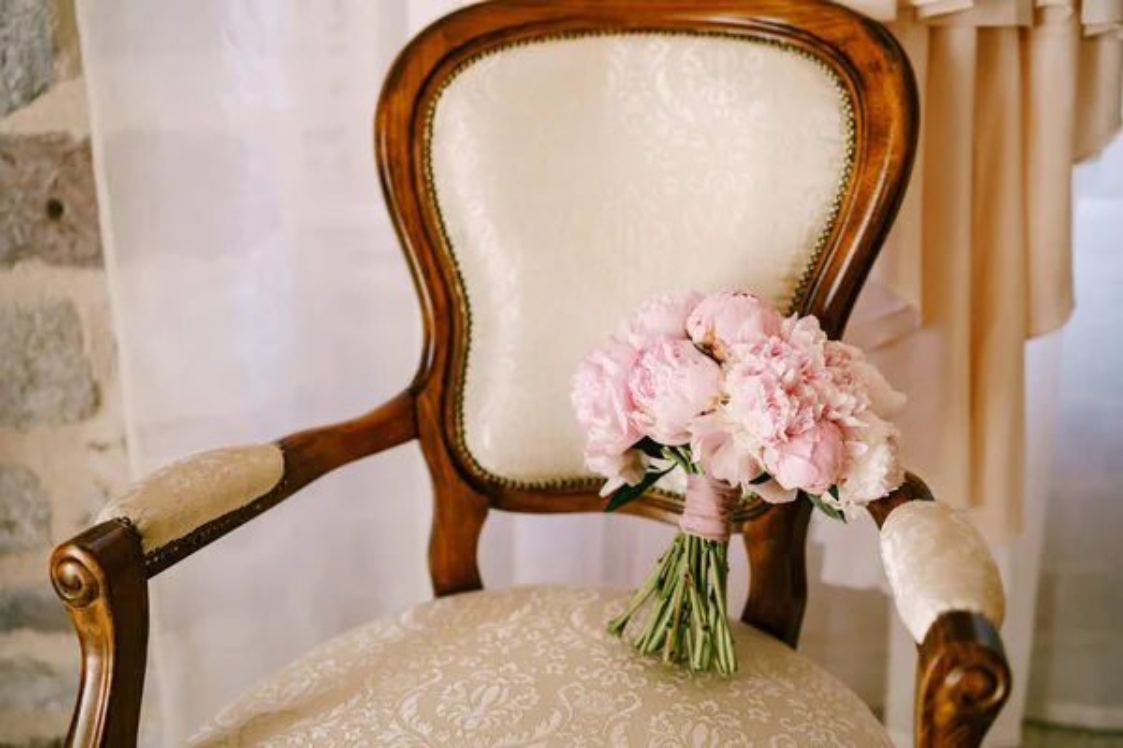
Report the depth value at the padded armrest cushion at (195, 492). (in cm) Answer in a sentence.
The depth of the padded armrest cushion at (195, 492) is 114.5 centimetres.
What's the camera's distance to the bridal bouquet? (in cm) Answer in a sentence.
From the lens, the bridal bouquet is about 110.0 centimetres away.
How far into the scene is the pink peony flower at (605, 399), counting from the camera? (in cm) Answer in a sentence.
Seen from the camera, the pink peony flower at (605, 399) lies at a depth of 112.4 centimetres.
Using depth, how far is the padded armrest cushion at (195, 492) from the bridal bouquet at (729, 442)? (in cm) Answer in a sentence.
The 3D distance between the padded armrest cushion at (195, 492) and the bridal bouquet at (729, 442) comes to 43.8 centimetres.
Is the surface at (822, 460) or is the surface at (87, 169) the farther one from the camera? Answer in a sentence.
Between the surface at (87, 169) and the surface at (822, 460), the one that lies farther from the camera is the surface at (87, 169).
